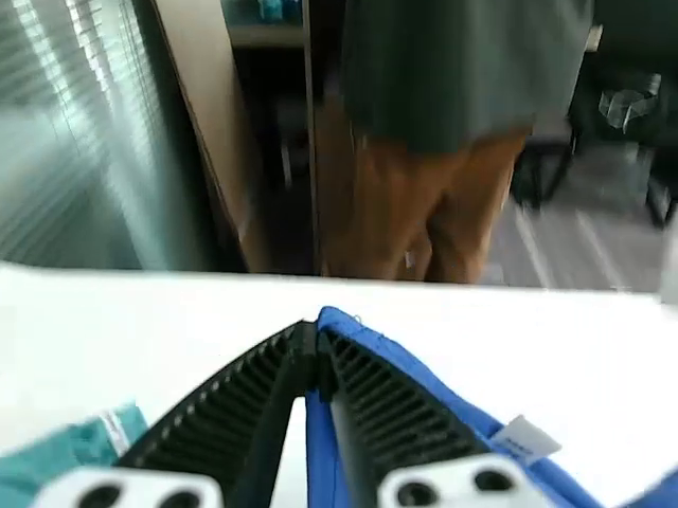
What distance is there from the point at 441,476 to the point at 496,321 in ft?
1.54

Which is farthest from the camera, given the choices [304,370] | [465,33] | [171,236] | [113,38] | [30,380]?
[171,236]

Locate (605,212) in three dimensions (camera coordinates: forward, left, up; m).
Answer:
(1.924, -1.068, 0.169)

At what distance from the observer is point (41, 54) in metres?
0.81

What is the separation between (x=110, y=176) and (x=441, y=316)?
2.697 feet

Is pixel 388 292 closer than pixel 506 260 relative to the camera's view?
Yes

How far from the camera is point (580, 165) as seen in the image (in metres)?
2.18

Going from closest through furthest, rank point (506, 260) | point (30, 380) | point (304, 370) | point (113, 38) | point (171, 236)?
point (304, 370) → point (30, 380) → point (113, 38) → point (171, 236) → point (506, 260)

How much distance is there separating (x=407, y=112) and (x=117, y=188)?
0.65 meters

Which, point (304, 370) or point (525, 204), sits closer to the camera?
point (304, 370)

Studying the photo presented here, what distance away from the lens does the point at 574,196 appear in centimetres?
200.5

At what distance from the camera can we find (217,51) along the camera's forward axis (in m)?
1.48

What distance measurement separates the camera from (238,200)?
5.466 feet

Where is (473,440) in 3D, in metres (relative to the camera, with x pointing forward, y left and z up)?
(0.085, -0.024, -0.033)

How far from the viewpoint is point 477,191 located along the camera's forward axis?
1.15 m

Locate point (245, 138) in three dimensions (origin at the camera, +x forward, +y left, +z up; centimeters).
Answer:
(173.6, 33.8, 42.2)

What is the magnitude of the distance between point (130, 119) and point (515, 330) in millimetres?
960

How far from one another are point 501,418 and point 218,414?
1.302 ft

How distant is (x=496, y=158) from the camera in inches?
42.50

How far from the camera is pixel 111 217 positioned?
1037mm

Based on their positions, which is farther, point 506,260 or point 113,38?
point 506,260

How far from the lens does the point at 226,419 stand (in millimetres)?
91

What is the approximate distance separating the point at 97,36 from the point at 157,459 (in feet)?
3.57
